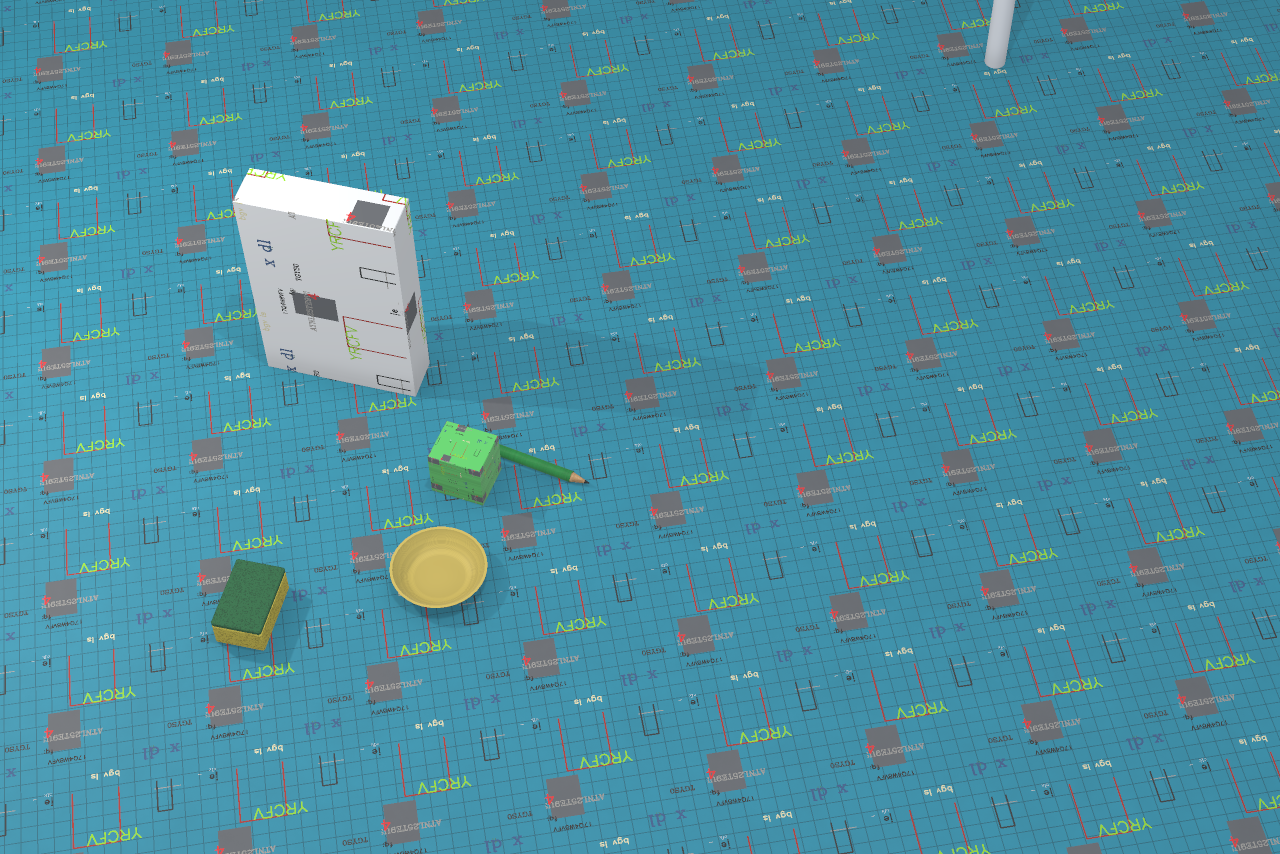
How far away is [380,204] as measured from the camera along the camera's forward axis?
252.2 cm

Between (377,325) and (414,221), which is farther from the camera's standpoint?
(414,221)

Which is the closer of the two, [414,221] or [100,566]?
[100,566]

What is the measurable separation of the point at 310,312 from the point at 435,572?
34.6cm

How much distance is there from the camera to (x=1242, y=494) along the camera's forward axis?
2.632 meters

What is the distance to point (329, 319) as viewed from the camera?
2652 mm

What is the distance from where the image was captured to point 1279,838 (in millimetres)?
2363

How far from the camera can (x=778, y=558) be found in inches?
101.66

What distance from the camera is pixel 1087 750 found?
2.428m

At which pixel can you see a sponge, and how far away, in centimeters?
(250, 604), 250.3 centimeters

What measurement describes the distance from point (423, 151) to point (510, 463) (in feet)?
1.735

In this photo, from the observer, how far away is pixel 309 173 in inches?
116.39

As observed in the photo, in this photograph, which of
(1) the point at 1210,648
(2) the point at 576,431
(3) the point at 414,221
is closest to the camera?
(1) the point at 1210,648

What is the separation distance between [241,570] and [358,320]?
32.6 cm

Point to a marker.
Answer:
(540, 465)

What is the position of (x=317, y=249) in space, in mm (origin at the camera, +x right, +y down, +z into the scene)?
(-364, -200, 2554)

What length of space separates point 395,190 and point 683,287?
16.08 inches

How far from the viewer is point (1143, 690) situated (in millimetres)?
2473

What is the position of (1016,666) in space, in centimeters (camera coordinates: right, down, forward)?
(41.5, 26.4, 249.3)
